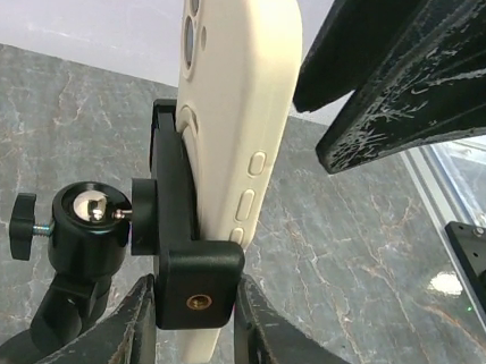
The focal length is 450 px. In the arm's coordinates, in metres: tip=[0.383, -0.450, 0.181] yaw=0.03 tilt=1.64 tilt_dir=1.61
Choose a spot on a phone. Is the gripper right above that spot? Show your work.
Phone: pixel (243, 22)
Where the gripper would land: (198, 286)
Gap right in the image ≈ -0.009 m (measured parallel to the ground, though from here the point appears right of the landing spot)
Gap up in the image ≈ 0.006 m
Image right, in the arm's axes = (cos(yaw), sin(yaw)) = (cos(0.03), sin(0.03)) = (1.000, 0.030)
Image up, in the arm's axes = (-sin(yaw), cos(yaw)) = (-0.030, 1.000)
Move = gap right · image right + gap up · image up = -0.009 · (1.000, 0.030) + 0.006 · (-0.030, 1.000) = (-0.009, 0.006) m
Goal = tip + move = (0.383, -0.450) + (-0.009, 0.006) = (0.374, -0.444) m
Distance to move = √((-0.009)² + 0.006²) = 0.011 m
Lined up (within 0.02 m)? 0.011 < 0.02, so yes
